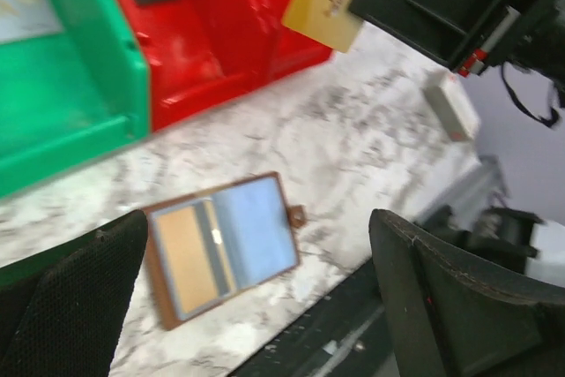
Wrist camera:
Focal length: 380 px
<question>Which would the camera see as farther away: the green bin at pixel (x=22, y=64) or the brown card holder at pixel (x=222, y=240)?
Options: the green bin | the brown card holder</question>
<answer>the brown card holder</answer>
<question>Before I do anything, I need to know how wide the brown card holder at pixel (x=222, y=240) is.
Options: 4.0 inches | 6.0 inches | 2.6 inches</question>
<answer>4.0 inches</answer>
